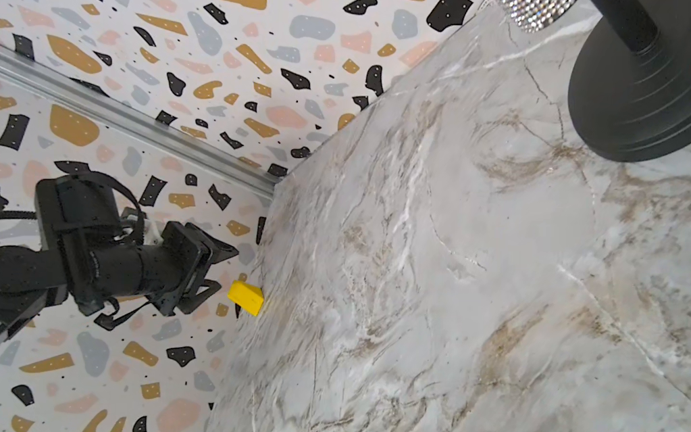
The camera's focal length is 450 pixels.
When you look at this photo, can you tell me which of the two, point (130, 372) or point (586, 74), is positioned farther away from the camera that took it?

Point (130, 372) is deeper.

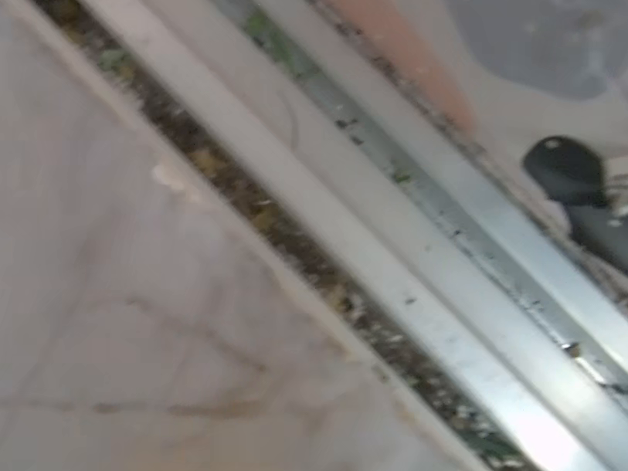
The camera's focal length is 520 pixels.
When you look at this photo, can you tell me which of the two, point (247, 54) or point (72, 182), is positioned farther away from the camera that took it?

Point (247, 54) is deeper.

